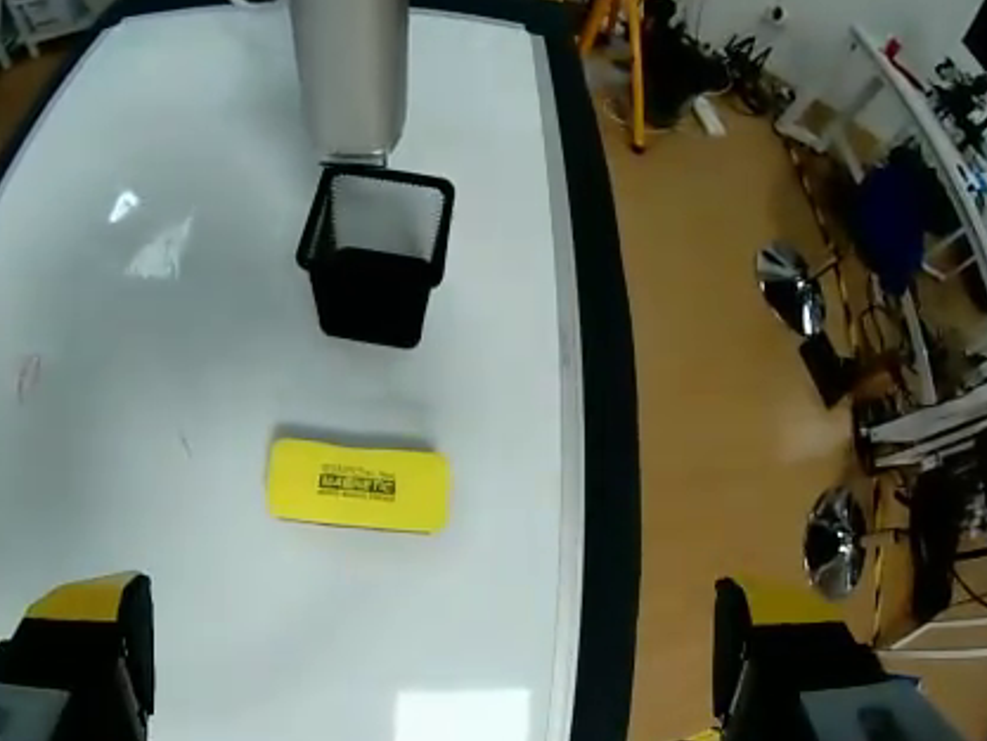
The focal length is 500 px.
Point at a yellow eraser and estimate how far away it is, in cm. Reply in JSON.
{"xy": [386, 488], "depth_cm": 29.0}
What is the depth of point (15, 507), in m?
0.27
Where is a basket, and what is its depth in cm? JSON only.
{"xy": [386, 226], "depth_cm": 32.2}
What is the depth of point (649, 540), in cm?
111.0
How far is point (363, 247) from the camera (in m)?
0.35
